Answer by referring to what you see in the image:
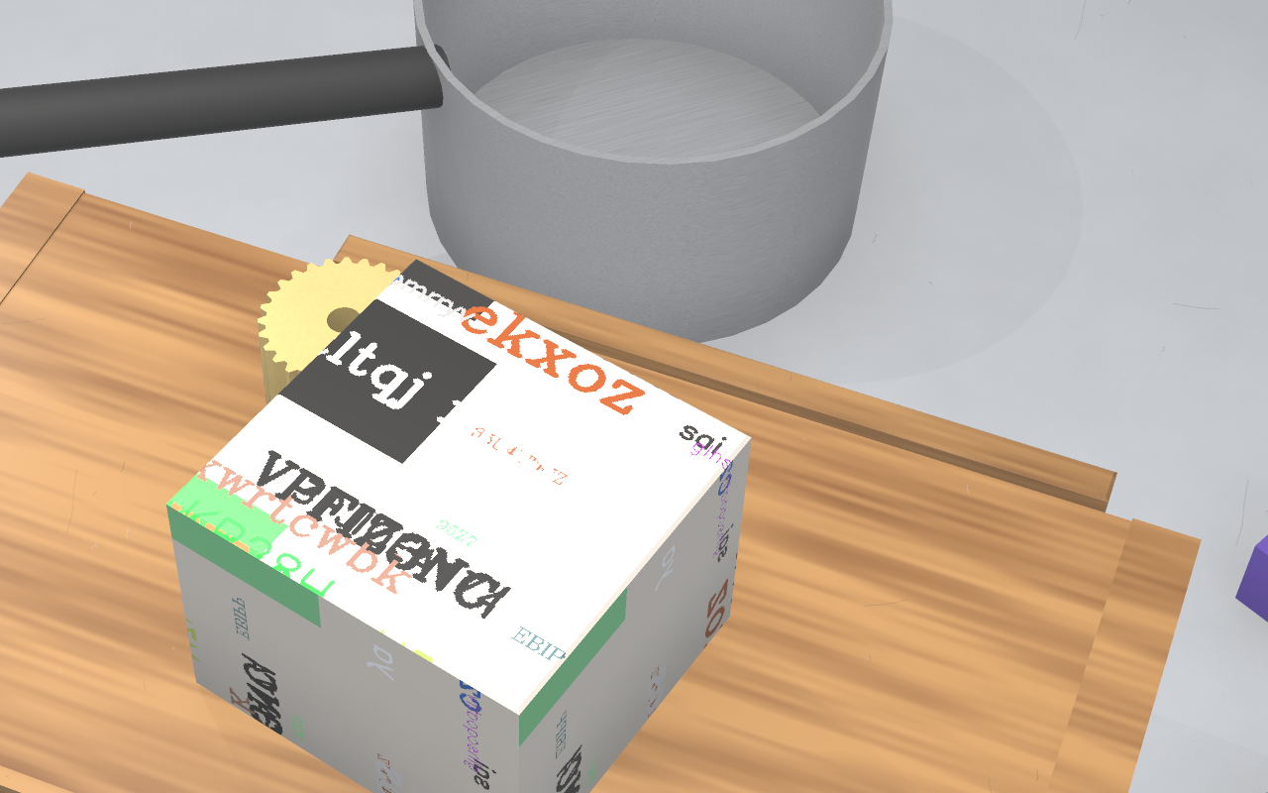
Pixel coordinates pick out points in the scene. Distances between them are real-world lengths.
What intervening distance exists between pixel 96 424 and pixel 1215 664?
1.358 ft

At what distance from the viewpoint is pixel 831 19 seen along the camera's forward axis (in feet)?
3.098

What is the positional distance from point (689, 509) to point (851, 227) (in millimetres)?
470

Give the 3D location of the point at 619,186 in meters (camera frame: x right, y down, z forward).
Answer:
(-0.005, -0.070, 0.838)

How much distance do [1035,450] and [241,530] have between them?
1.083ft

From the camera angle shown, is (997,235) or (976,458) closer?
(976,458)

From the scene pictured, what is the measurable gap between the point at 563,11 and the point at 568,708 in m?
0.556

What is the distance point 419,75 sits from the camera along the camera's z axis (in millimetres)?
854

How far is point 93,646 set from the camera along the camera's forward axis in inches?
20.75

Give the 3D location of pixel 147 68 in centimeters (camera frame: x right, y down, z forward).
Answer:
(-19.3, -13.0, 98.6)

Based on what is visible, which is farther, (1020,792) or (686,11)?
(686,11)

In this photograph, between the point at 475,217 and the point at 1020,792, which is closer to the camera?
the point at 1020,792

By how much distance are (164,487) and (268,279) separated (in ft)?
0.217

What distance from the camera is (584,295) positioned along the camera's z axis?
2.902 feet

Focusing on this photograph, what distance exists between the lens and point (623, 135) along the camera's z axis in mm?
967

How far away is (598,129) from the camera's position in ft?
3.178

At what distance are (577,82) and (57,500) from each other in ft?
1.540

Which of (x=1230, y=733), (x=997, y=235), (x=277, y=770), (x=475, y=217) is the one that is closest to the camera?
(x=277, y=770)

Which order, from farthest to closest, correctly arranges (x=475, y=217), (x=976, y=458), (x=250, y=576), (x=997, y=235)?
(x=997, y=235), (x=475, y=217), (x=976, y=458), (x=250, y=576)

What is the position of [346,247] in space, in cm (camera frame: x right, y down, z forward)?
(-9.0, -4.7, 78.0)

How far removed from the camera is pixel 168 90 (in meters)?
0.818

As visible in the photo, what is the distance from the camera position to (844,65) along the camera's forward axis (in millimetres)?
946

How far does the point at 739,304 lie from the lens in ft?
2.937
